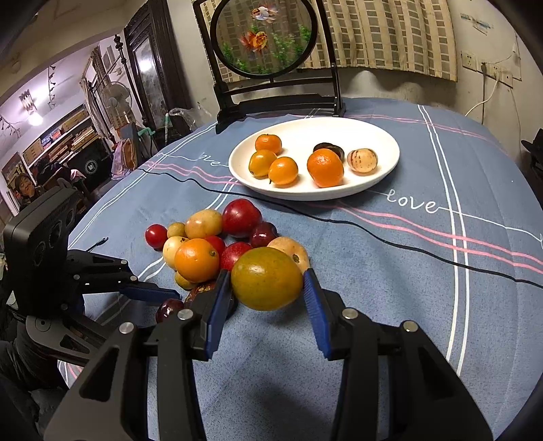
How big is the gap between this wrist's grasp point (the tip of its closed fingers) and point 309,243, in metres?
0.08

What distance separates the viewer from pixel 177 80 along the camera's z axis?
125.7cm

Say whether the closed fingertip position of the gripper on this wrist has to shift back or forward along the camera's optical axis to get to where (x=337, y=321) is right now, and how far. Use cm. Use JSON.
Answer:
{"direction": "back", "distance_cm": 5.5}

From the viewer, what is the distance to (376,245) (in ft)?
0.57

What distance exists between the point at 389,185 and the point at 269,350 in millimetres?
228

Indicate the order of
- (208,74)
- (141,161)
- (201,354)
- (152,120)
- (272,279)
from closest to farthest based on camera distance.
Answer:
(201,354)
(272,279)
(208,74)
(152,120)
(141,161)

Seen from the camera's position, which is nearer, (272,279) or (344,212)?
(272,279)

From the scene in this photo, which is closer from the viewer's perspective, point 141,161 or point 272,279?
point 272,279

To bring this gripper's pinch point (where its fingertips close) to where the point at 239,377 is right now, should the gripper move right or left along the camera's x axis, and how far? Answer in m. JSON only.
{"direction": "left", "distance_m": 0.023}

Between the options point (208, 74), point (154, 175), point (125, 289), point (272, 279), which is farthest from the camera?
point (208, 74)

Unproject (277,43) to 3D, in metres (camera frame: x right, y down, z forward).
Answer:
(0.021, -0.444, 0.379)

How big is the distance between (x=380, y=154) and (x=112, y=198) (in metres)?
0.57

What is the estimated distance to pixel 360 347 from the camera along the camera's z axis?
0.06 meters

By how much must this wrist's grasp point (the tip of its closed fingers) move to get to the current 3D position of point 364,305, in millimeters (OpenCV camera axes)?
(71, 26, 8)

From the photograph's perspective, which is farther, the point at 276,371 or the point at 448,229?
the point at 448,229

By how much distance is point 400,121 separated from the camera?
1.139 ft

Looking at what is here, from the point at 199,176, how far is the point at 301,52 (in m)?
0.39

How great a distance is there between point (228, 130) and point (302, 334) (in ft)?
1.77

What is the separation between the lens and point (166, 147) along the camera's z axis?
53.8 centimetres

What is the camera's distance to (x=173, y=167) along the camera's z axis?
423mm

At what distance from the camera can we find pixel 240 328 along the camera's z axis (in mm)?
149

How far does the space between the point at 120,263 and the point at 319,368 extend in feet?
0.66

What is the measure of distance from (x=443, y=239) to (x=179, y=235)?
291 millimetres

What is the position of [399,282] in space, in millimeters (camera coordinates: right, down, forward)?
(105, 49, 139)

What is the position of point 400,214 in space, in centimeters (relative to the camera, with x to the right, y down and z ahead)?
(14.1, -0.8, 19.2)

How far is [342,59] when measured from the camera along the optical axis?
2.339 ft

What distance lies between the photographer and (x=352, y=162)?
0.24 meters
